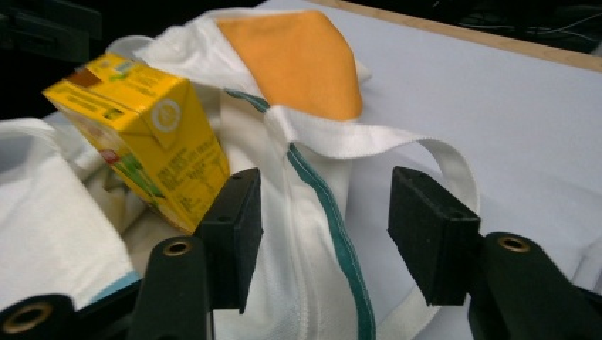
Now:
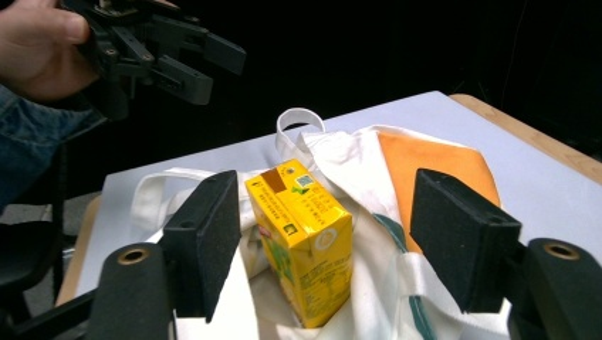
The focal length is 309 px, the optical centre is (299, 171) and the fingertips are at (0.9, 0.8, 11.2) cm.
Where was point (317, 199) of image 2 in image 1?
[143, 77]
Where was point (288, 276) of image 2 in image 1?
[158, 193]
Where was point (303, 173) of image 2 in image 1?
[120, 60]
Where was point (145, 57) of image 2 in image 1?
out of view
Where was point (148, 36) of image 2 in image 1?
out of view
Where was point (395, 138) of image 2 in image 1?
[236, 22]
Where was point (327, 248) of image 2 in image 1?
[175, 129]
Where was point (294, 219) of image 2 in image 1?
[117, 103]
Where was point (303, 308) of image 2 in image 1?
[185, 216]
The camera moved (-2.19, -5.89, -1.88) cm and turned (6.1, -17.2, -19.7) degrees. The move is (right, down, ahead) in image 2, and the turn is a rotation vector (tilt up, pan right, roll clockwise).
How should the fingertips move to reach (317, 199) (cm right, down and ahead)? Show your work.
Same point in image 1: (143, 77)
Lens distortion: small
Corrected for the turn = (143, 77) rotated by (-6.1, 17.2, 19.7) degrees = (278, 91)
Disparity in y = 91 - 199 = -108 px
Pixels from centre = 91 - 171 = -80 px
Depth = (focal length * move down - pixels from centre * move ahead) / disparity = (309 * (-5.89) - (-80) * (-1.88)) / (-108) = (-1820.01 - 150.4) / (-108) = -1970.41 / (-108) = 18.2 cm
Right of the camera = (x - centre x) * depth / focal length = (317 - 299) * 18.2 / 309 = 1.1 cm
Down from the camera = (y - centre y) * depth / focal length = (199 - 171) * 18.2 / 309 = 1.6 cm
From the fingertips = (right, down, depth) - fingertips = (1.1, 1.6, 18.2) - (0.9, 0.8, 11.2) = (0.2, 0.8, 7.0) cm
If I closed now, would that point be between the fingertips? no
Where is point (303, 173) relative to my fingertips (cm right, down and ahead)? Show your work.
Same point in image 1: (120, 60)
Lens distortion: small
Corrected for the turn = (120, 60) rotated by (-6.1, 17.2, 19.7) degrees = (266, 72)
Disparity in y = 72 - 173 = -101 px
Pixels from centre = 72 - 171 = -99 px
Depth = (focal length * move down - pixels from centre * move ahead) / disparity = (309 * (-5.89) - (-99) * (-1.88)) / (-101) = (-1820.01 - 186.12) / (-101) = -2006.13 / (-101) = 19.9 cm
Right of the camera = (x - centre x) * depth / focal length = (303 - 299) * 19.9 / 309 = 0.3 cm
Down from the camera = (y - centre y) * depth / focal length = (173 - 171) * 19.9 / 309 = 0.1 cm
From the fingertips = (right, down, depth) - fingertips = (0.3, 0.1, 19.9) - (0.9, 0.8, 11.2) = (-0.6, -0.7, 8.7) cm
If I closed now, would that point be between the fingertips? no
